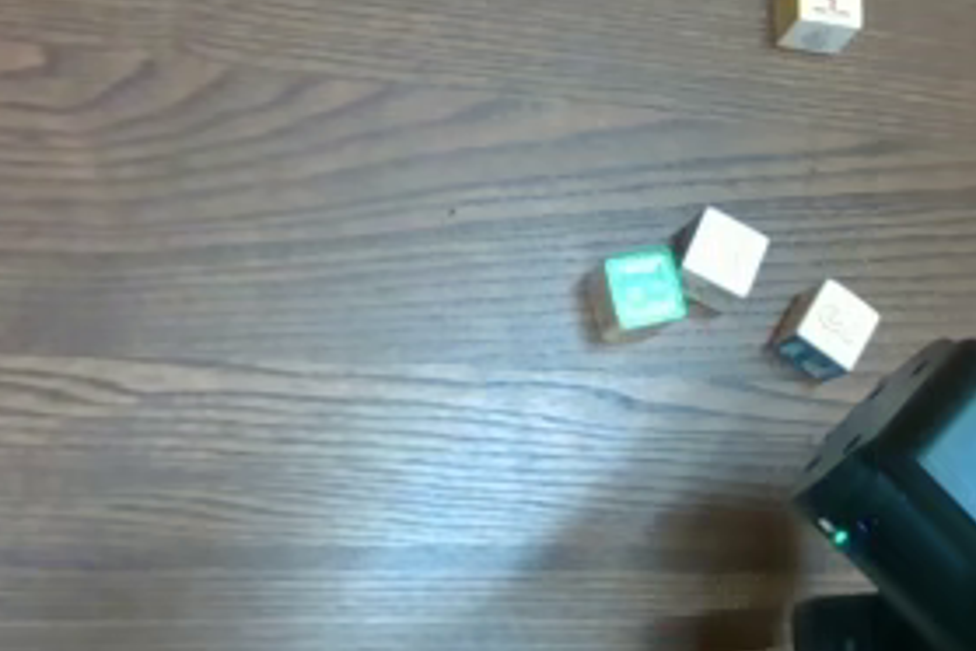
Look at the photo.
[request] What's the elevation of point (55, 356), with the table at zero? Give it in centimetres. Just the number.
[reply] 0.0
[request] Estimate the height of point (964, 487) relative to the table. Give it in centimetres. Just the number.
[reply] 24.8
